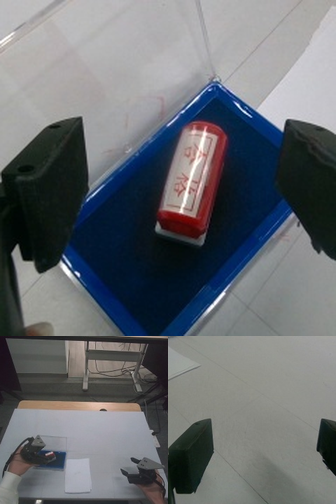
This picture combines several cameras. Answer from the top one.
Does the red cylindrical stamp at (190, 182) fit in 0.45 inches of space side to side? No
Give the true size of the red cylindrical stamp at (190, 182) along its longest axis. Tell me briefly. Approximately 2.3 inches.
